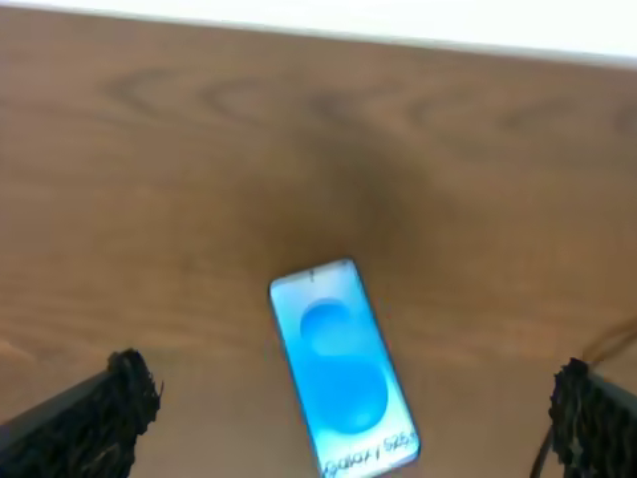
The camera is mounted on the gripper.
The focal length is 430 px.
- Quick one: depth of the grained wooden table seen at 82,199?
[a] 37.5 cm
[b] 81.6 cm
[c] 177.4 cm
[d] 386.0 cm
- a
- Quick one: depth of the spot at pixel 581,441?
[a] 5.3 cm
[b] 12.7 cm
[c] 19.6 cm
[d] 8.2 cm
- d
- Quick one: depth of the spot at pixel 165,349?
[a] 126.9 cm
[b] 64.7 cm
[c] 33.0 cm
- c
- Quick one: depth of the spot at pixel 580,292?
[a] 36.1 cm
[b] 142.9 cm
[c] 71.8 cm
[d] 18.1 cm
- a
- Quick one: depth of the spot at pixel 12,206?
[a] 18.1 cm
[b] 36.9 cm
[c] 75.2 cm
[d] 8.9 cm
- b
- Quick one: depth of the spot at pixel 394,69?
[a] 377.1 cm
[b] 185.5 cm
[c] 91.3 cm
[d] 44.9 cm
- d
